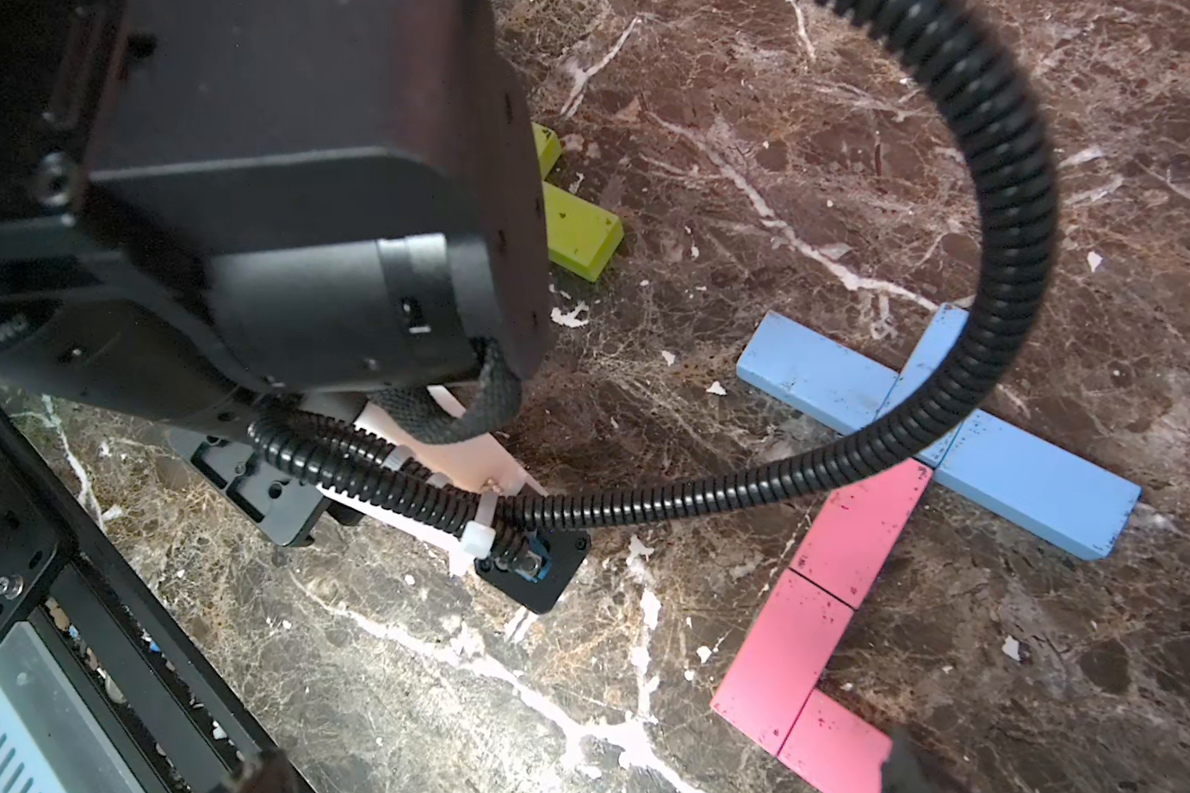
1. If the red block at column 799, row 626 were in the middle of the frame, which direction, left or right, would the camera turn to put the lime green block at column 586, row 231 there instead? Return JSON.
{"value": "left"}
2. If your gaze crosses the photo side to side and lands on the lime green block at column 586, row 231 earlier than the red block at column 799, row 626, which edge is it heading toward, right or left? Return JSON.
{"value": "right"}
